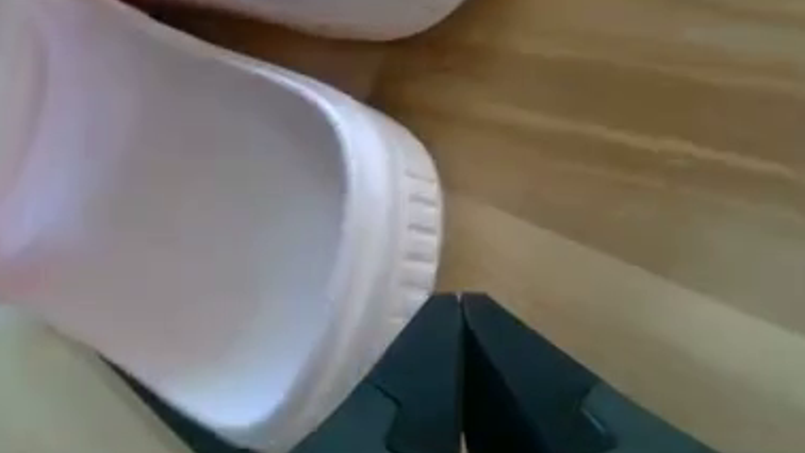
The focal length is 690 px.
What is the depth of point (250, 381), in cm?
15.1
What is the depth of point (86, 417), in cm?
21.3
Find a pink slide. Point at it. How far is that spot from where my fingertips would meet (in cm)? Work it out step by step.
Where the fingertips would meet: at (464, 322), depth ≈ 10.9 cm
Pink slide: at (203, 213), depth ≈ 17.2 cm
Ahead = object depth − fingertip depth = 17.2 − 10.9 = 6.3 cm
Right of the fingertips ≈ -5.9 cm
Down from the fingertips ≈ -1.6 cm
Straight-line distance = √(ahead² + right² + down²) = √(6.3² + (-5.9)² + (-1.6)²) = 8.8 cm
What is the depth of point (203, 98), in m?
0.17
